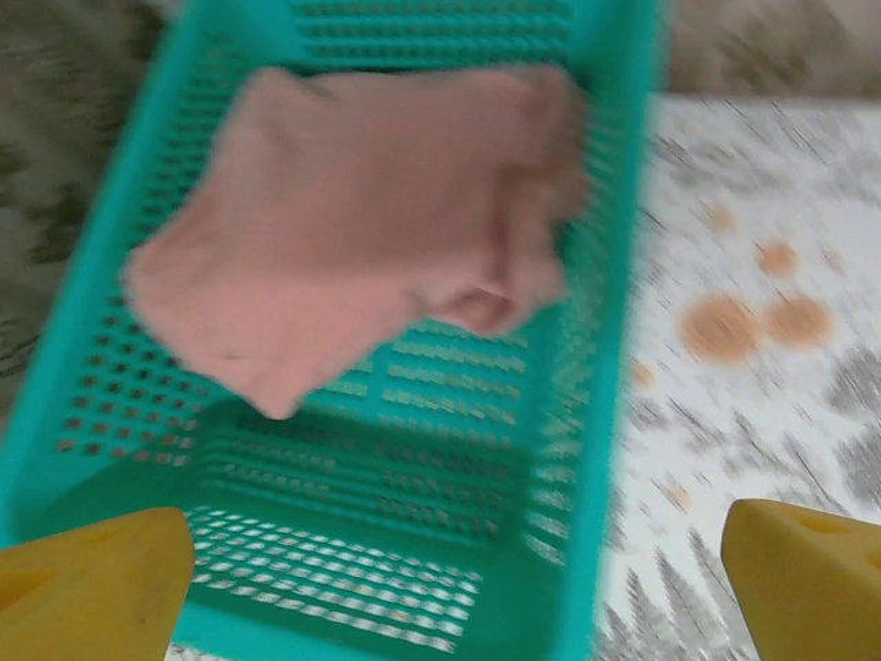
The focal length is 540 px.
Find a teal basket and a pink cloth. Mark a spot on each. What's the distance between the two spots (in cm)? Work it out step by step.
Teal basket: pixel (415, 519), depth ≈ 29.7 cm
Pink cloth: pixel (365, 205), depth ≈ 28.1 cm
Difference across the image ≈ 17.2 cm
Depth difference = 29.7 − 28.1 = 1.6 cm
Straight-line distance = √(difference across the image² + depth difference²) = √(17.2² + 1.6²) = 17.3 cm
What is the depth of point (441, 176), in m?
0.292
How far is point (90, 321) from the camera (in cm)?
25.7
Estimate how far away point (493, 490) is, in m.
0.294
